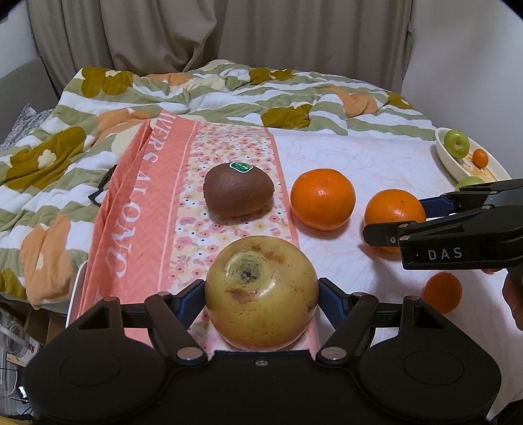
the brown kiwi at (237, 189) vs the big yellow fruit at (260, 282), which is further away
I think the brown kiwi.
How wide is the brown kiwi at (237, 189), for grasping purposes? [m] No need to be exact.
I'd estimate 0.06m.
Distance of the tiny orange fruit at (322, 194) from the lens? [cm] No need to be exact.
It's about 19cm away.
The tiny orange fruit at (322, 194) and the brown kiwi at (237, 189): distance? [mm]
It's about 71mm.
